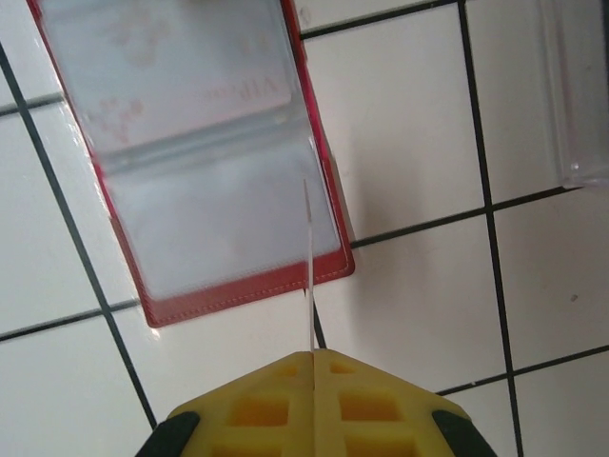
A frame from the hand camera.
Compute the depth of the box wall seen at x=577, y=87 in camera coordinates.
About 17.8 cm.

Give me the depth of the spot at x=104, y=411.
About 19.9 cm.

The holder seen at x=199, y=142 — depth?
About 16.5 cm.

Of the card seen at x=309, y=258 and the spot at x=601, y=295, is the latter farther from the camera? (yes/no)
Yes.

